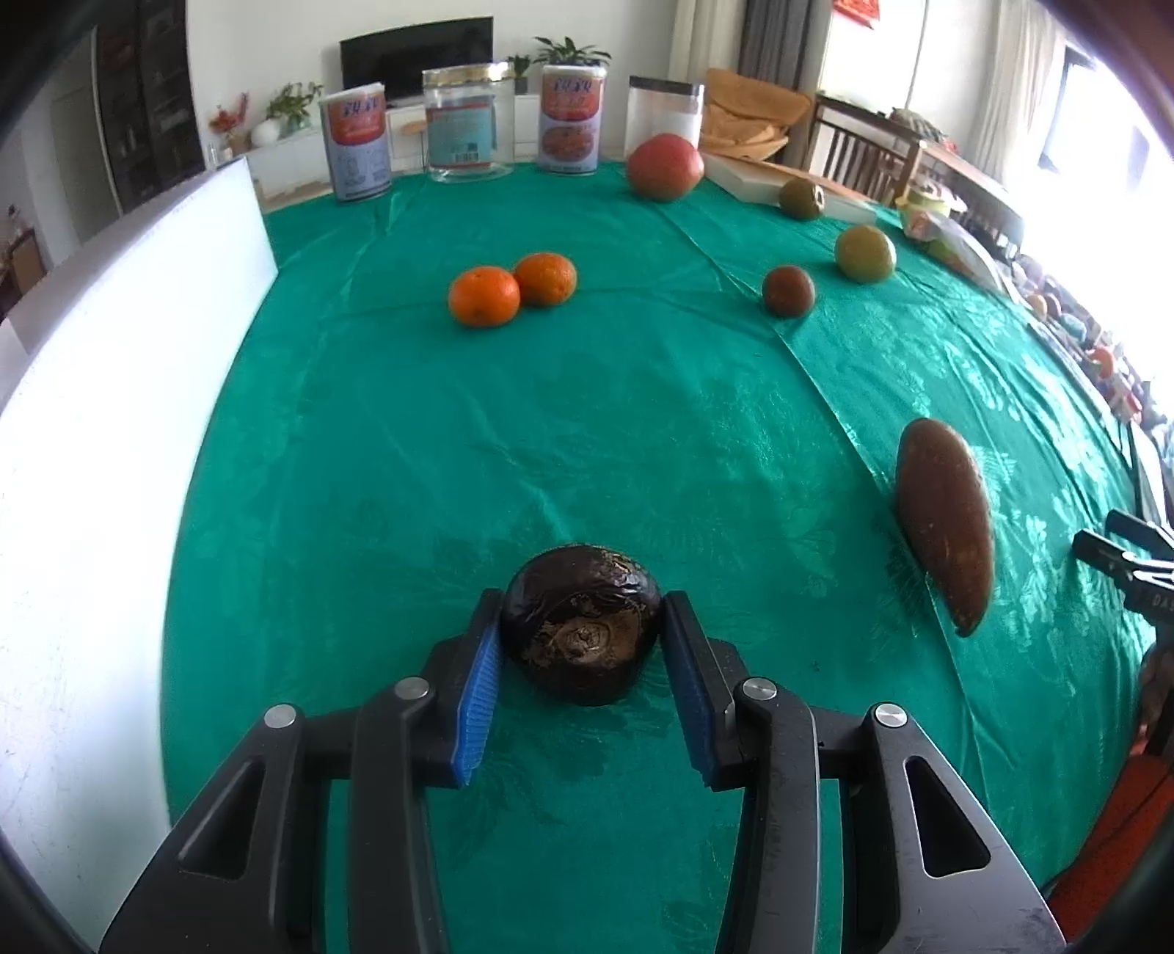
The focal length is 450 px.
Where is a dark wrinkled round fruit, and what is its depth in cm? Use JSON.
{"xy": [580, 614], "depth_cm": 10.1}
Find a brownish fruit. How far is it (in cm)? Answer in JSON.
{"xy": [789, 289], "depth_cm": 21.9}
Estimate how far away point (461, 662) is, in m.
0.085
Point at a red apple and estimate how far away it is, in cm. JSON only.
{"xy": [666, 166], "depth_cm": 30.1}
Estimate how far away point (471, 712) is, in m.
0.076
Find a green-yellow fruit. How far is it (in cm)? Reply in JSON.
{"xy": [866, 256], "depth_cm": 26.2}
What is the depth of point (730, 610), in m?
0.132
